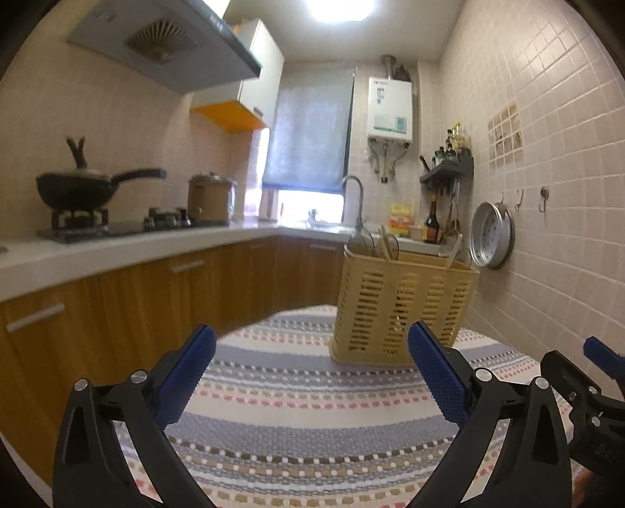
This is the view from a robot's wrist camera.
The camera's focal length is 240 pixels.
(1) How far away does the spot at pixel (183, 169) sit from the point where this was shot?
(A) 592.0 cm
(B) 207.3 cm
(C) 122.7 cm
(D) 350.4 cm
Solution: C
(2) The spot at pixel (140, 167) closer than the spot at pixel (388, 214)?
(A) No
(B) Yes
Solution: B
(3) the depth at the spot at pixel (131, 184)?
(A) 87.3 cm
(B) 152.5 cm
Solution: A
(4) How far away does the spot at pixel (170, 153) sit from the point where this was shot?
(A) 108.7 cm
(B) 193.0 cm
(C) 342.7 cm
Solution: A
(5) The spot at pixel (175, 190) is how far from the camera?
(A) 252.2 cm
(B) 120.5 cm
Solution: B
